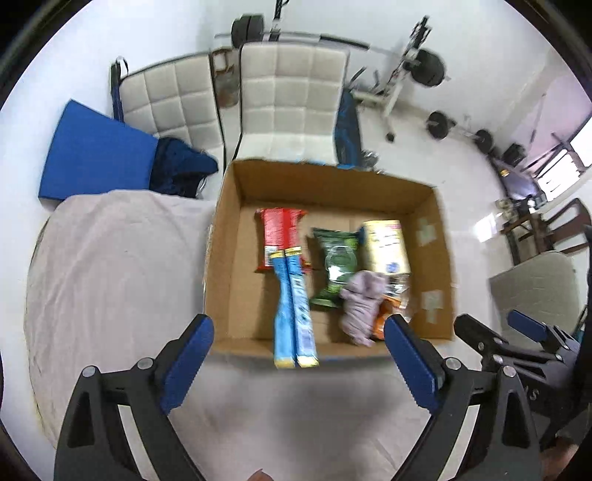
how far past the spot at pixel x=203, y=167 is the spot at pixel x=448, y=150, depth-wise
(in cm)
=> around 87.9 cm
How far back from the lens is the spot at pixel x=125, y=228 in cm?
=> around 35.3 cm
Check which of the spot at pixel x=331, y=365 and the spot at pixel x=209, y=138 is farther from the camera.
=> the spot at pixel x=209, y=138
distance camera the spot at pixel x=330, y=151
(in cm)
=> around 87.3 cm
